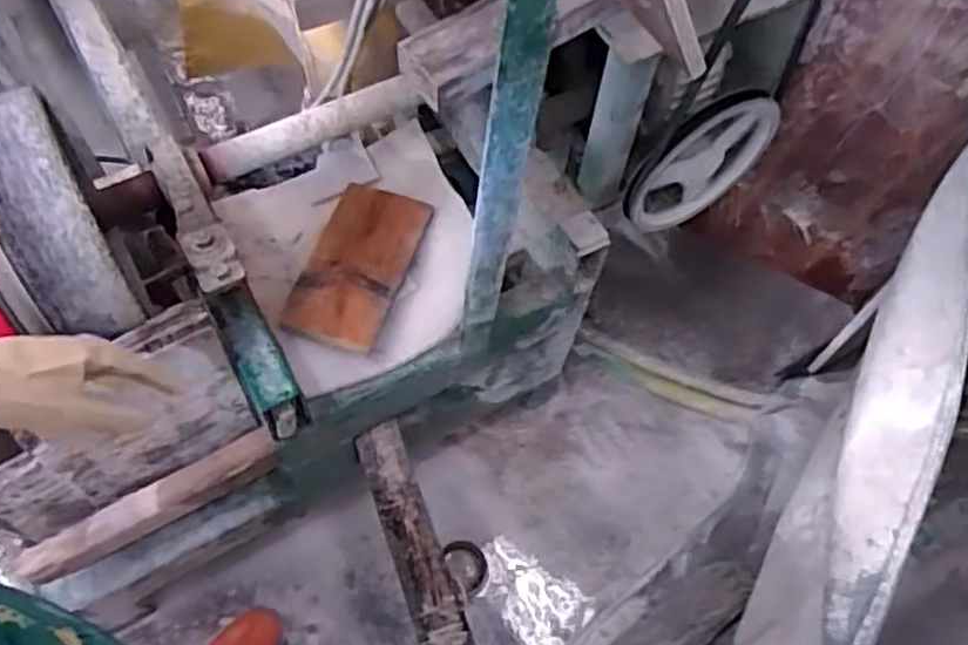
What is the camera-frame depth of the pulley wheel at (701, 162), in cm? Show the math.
Edges: (769, 96), (635, 229)
True span across the line of sight: about 23.5 cm
Apparent span = sqrt((769 - 635)^2 + (229 - 96)^2) = 189 px
Focal length: about 800 px
Distance from the camera = focal length * true span / apparent span = 800 * 23.5 / 189 = 99.5 cm
